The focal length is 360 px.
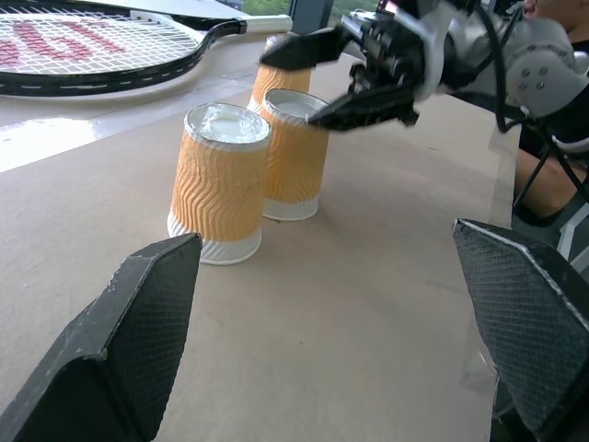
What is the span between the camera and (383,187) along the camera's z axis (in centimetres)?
37.1

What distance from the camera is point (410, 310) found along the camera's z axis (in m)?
0.247

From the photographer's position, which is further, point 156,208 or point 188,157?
point 156,208

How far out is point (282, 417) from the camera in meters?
0.171

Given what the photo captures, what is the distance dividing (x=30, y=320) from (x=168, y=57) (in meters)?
0.380

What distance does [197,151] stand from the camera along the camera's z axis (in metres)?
0.202

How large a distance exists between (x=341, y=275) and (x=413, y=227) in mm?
106

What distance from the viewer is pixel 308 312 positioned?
8.88 inches

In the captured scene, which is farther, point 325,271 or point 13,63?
point 13,63

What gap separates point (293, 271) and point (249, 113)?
0.109 m

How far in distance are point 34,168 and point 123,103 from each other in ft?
0.454

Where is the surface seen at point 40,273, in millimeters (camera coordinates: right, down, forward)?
(-143, 28, 201)

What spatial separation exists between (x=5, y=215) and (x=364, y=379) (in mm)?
243

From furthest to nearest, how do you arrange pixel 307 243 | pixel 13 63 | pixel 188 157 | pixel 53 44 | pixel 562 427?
pixel 53 44 > pixel 13 63 > pixel 307 243 > pixel 188 157 > pixel 562 427

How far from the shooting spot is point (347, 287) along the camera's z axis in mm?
250

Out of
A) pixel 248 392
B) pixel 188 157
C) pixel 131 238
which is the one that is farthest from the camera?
pixel 131 238

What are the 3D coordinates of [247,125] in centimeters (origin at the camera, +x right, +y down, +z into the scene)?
(-2.9, -6.0, 22.2)

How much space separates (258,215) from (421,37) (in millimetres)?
166

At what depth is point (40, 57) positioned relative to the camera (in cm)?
37.5

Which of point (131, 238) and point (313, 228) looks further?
point (313, 228)

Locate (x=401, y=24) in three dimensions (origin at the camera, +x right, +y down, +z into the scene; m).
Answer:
(0.075, -0.140, 0.251)

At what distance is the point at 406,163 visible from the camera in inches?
16.75

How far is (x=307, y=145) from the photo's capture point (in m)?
0.259
